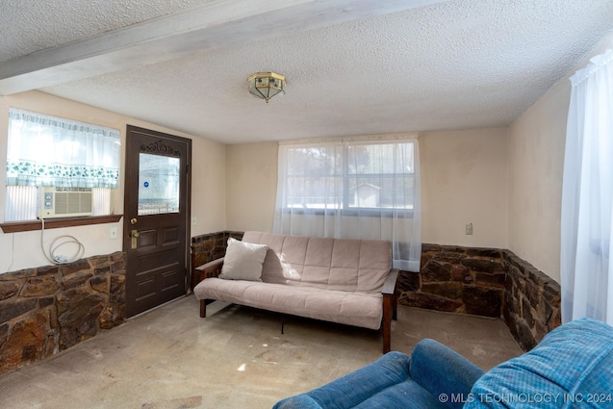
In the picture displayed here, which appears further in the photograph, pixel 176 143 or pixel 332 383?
pixel 176 143

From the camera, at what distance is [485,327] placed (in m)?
2.91

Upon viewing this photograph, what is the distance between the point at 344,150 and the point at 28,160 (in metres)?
3.11

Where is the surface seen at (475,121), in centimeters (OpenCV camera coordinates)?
(183, -89, 301)

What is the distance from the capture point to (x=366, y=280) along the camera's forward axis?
9.94 feet

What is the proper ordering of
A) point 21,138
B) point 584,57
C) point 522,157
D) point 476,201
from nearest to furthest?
1. point 584,57
2. point 21,138
3. point 522,157
4. point 476,201

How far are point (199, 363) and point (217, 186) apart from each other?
2.66m

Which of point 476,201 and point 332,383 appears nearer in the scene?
point 332,383

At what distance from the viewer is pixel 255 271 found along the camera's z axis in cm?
324

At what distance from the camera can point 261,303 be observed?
2.77 m

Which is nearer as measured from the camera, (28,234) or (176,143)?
(28,234)

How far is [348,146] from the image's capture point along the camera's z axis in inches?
146

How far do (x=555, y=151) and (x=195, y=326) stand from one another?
3.49 m

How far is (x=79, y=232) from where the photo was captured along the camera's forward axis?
258 centimetres

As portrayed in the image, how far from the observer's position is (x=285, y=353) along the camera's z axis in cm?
241

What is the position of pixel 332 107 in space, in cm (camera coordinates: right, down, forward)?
(24, -90, 257)

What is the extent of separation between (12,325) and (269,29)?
279 cm

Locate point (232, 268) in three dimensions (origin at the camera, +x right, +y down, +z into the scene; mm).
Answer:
(-859, 747, 3234)

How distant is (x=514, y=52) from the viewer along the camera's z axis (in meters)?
1.59

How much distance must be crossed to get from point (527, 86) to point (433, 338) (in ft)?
7.55

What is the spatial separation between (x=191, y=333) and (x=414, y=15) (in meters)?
3.06

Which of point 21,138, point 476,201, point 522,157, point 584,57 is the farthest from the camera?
point 476,201

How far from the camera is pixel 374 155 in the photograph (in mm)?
3584
